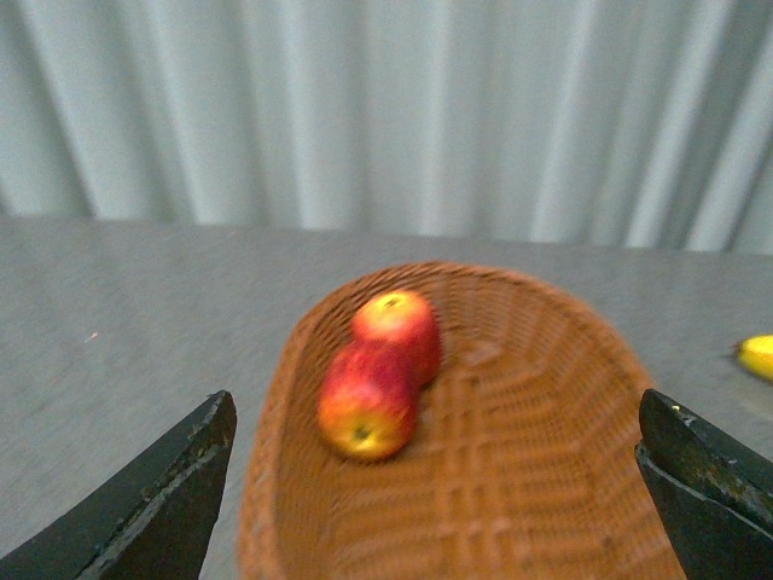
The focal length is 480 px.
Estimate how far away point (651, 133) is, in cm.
55.2
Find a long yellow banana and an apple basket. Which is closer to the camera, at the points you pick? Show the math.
Long yellow banana: pixel (753, 351), depth ≈ 37.3 cm
Apple basket: pixel (516, 482), depth ≈ 29.0 cm
Compare the depths: 29.0 < 37.3
Closer: apple basket
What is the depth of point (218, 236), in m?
0.596
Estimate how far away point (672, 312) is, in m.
0.460
